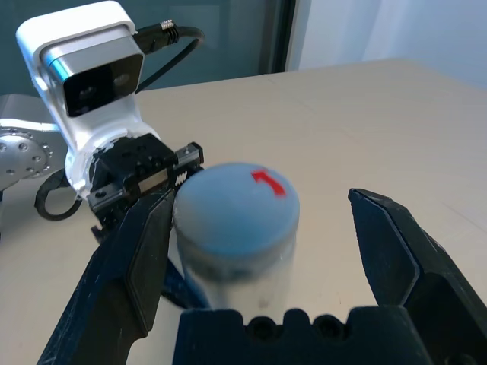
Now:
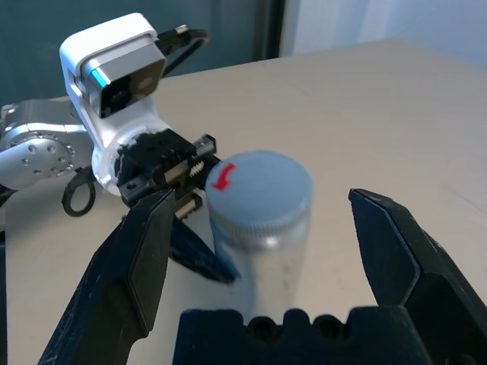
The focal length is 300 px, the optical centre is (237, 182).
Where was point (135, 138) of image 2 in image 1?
[113, 142]
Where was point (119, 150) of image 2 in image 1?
[95, 154]
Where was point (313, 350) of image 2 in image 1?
on the gripper
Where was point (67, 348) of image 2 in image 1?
on the gripper
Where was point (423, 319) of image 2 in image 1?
on the gripper
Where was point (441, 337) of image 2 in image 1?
on the gripper
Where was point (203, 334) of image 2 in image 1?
on the gripper
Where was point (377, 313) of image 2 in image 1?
on the gripper
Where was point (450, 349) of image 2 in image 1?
on the gripper
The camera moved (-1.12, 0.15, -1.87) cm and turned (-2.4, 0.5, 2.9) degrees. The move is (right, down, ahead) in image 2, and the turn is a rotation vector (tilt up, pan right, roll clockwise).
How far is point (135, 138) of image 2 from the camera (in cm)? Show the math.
Same point in image 1: (113, 142)
Lens distortion: small
Without the rotation = (113, 142) rotated by (2.4, -0.5, -2.9) degrees = (107, 135)
Shift in x = 107 - 135 = -28 px
Pixels from centre = 107 - 237 = -130 px
Depth = (focal length * move right - pixels from centre * move ahead) / shift = (300 * (-1.12) - (-130) * (-1.87)) / (-28) = (-336 - 243.1) / (-28) = -579.1 / (-28) = 20.7 cm
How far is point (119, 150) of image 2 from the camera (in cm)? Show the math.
Same point in image 1: (95, 154)
Lens distortion: small
Without the rotation = (95, 154) rotated by (2.4, -0.5, -2.9) degrees = (90, 148)
Shift in x = 90 - 119 = -29 px
Pixels from centre = 90 - 237 = -147 px
Depth = (focal length * move right - pixels from centre * move ahead) / shift = (300 * (-1.12) - (-147) * (-1.87)) / (-29) = (-336 - 274.89) / (-29) = -610.89 / (-29) = 21.1 cm
